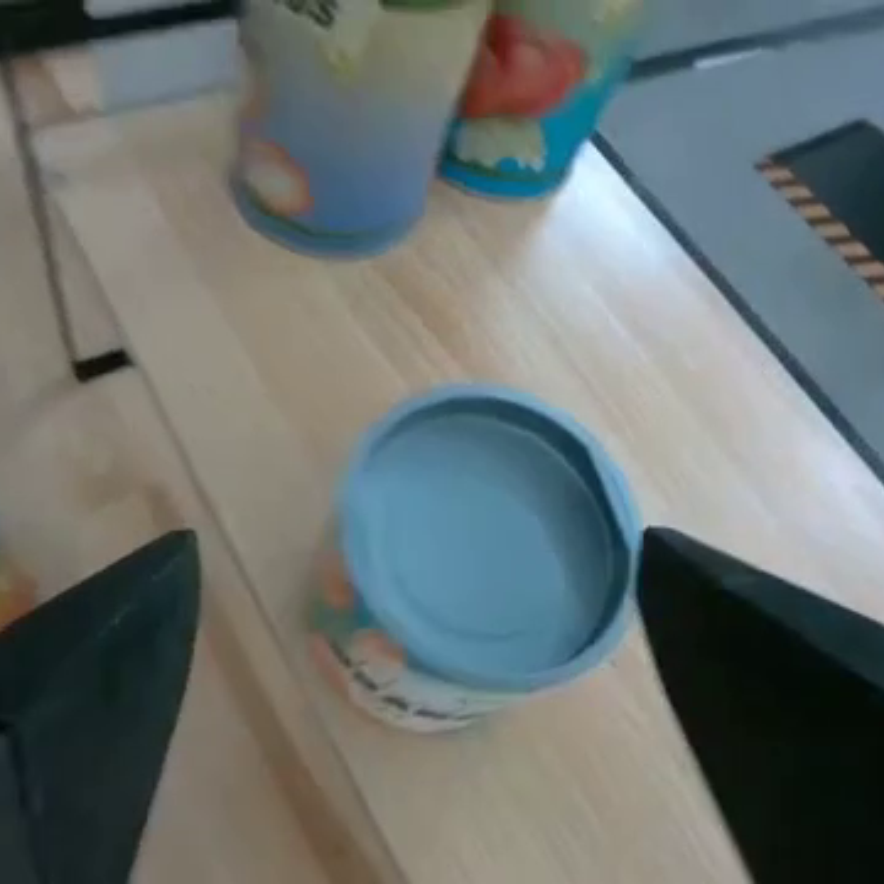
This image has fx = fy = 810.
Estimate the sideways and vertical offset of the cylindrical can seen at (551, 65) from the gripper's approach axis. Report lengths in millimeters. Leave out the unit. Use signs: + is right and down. [45, -77]
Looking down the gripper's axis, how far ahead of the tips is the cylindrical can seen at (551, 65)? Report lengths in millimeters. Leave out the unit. 168
